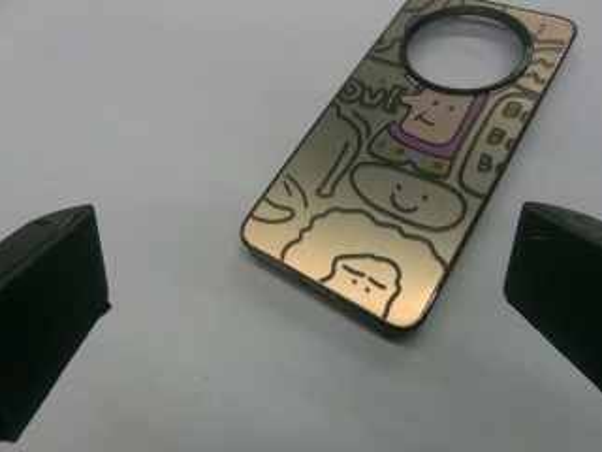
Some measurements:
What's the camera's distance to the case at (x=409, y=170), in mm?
Around 166 mm.
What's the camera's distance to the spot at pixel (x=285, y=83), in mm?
Around 212 mm.
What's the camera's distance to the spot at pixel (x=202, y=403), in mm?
Around 145 mm.
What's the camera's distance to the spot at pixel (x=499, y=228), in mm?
Around 159 mm.
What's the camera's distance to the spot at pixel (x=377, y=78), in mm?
Around 191 mm.
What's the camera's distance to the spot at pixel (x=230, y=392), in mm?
Around 145 mm.
